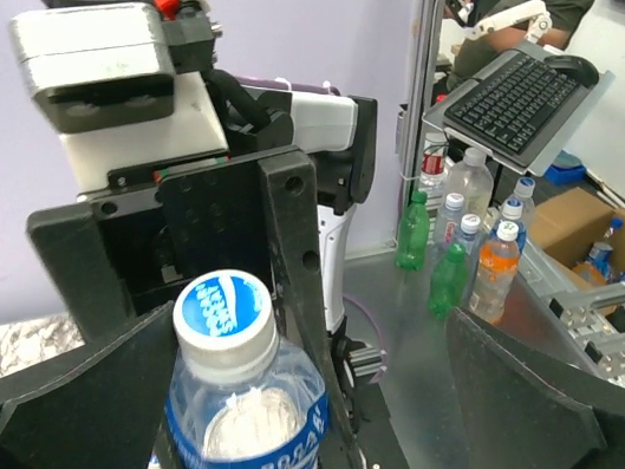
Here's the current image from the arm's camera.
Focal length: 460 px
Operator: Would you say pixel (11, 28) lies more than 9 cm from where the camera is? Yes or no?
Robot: yes
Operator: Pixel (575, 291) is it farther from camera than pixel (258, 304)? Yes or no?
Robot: yes
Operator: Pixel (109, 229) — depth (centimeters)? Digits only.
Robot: 18.8
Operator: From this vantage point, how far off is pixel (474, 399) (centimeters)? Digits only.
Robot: 11.7
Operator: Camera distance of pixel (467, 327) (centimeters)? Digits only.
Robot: 12.5
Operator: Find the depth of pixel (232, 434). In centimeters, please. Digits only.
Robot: 15.1
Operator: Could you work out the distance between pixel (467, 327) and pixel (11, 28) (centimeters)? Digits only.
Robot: 15.4
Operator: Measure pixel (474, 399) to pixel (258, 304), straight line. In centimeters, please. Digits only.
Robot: 6.8
